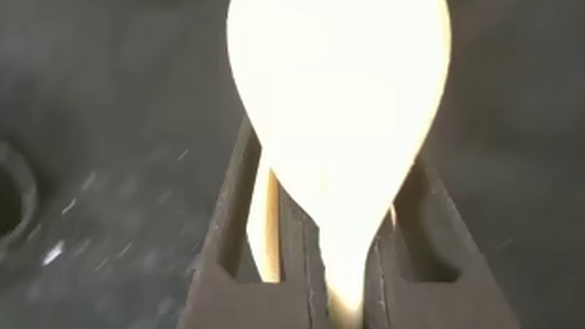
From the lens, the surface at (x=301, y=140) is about 8.8 cm away.
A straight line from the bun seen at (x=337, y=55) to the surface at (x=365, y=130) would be 1.1 cm long.
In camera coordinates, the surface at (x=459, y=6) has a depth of 18.7 cm.
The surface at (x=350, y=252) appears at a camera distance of 8.7 cm.
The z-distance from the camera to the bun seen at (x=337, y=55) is 8.7 cm.
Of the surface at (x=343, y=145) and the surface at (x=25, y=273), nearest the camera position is the surface at (x=343, y=145).
